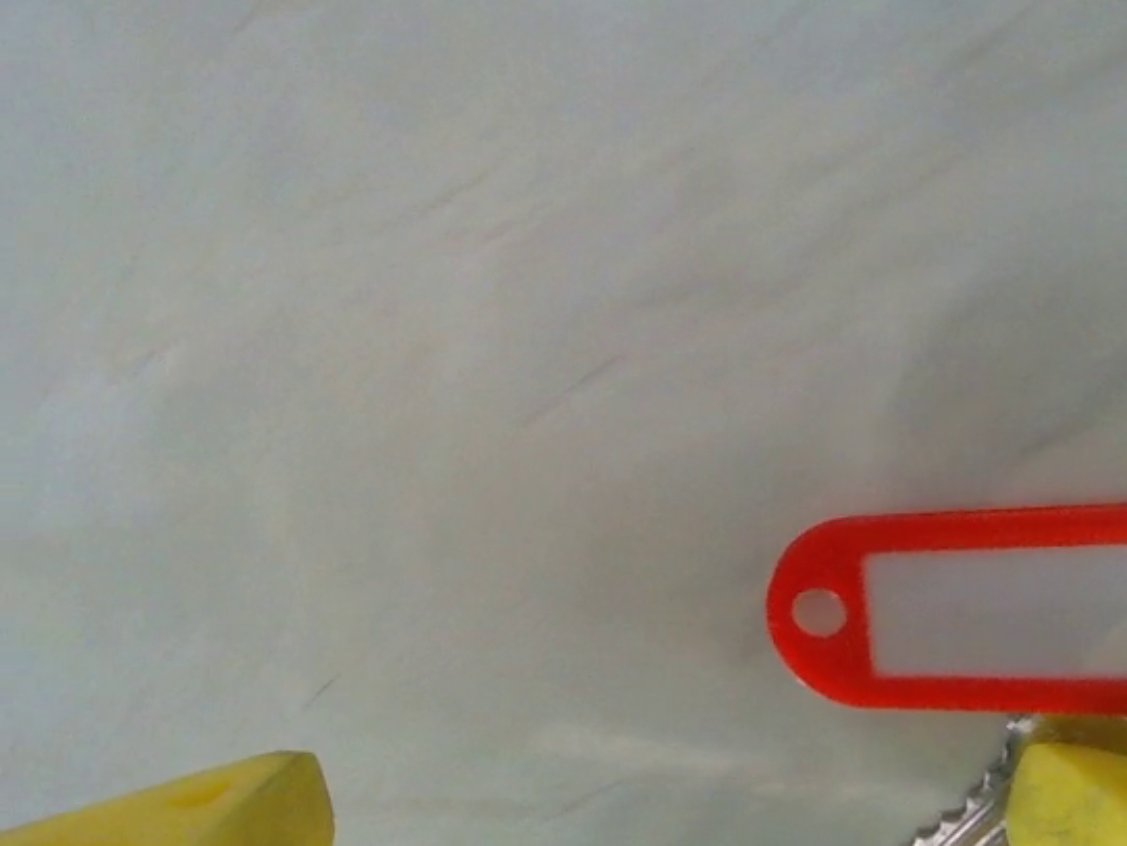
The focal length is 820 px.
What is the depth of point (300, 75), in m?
0.112
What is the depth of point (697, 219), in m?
0.095
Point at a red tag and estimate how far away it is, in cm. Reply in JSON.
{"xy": [1019, 610], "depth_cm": 9.0}
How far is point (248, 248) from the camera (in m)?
0.122
